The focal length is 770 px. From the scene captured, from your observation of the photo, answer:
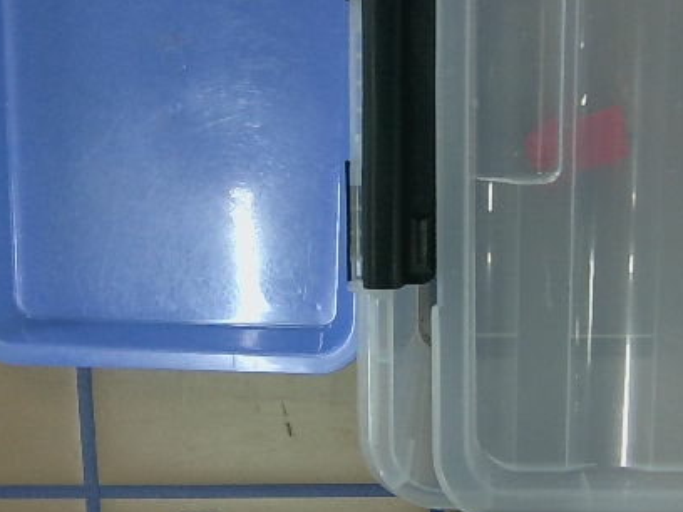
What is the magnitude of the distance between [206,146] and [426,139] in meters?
0.219

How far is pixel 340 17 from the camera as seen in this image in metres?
0.491

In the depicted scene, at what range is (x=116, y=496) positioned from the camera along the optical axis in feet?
1.807

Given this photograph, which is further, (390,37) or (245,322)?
(245,322)

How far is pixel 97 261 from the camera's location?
20.63 inches

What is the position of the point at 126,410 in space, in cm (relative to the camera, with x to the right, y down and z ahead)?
(-14.5, 10.5, 53.9)

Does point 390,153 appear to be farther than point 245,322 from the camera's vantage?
No

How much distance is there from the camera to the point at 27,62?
0.509m

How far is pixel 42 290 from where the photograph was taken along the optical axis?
1.740 feet

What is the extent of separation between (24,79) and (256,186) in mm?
163

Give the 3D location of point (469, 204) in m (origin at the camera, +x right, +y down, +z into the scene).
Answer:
(0.056, -0.022, 0.332)

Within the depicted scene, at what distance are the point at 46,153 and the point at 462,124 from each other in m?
0.308

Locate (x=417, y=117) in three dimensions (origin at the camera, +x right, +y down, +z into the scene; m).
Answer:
(0.032, -0.059, 0.325)

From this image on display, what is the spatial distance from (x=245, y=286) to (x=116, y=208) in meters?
0.098

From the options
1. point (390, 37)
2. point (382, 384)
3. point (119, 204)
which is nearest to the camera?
point (390, 37)

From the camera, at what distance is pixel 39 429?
0.547 m

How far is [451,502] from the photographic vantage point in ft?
1.143

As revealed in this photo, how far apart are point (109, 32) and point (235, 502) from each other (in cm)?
32.3

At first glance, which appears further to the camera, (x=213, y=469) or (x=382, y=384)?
(x=213, y=469)

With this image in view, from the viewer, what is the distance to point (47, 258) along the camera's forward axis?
527 mm

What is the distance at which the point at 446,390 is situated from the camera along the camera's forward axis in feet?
1.121

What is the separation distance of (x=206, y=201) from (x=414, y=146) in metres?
0.220

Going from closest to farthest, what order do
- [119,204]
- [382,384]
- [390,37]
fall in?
[390,37] → [382,384] → [119,204]
